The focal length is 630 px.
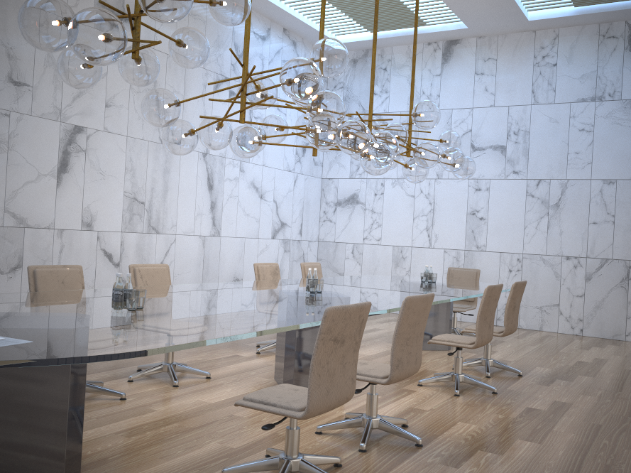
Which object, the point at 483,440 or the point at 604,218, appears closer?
the point at 483,440

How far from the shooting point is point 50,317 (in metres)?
3.31

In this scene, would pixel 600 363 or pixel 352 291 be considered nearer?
pixel 352 291

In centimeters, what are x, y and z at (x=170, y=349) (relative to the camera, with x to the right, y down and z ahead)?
(-61, 48, 268)

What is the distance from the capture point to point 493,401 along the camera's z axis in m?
5.41

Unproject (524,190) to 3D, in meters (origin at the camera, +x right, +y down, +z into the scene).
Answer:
(3.51, -0.77, 10.48)

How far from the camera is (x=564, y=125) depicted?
10185 millimetres

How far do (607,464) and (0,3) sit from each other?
7.05 m

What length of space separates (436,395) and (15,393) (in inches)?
142

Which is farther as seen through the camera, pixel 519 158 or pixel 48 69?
pixel 519 158

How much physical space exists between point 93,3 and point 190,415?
18.1 feet

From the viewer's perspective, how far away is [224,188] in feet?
32.8

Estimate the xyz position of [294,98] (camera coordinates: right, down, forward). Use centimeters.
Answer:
(-14, -92, 420)

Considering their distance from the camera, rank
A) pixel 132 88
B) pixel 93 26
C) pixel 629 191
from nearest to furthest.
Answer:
pixel 93 26, pixel 132 88, pixel 629 191

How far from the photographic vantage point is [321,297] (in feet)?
17.0

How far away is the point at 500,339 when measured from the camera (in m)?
9.12

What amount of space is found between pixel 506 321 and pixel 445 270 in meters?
4.77

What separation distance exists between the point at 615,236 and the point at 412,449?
7.12m

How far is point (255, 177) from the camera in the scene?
419 inches

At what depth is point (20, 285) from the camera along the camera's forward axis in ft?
23.2

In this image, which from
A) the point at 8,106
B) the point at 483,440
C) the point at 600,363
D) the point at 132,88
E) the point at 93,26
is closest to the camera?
the point at 93,26

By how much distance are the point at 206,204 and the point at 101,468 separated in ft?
21.1

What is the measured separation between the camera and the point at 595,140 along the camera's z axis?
391 inches
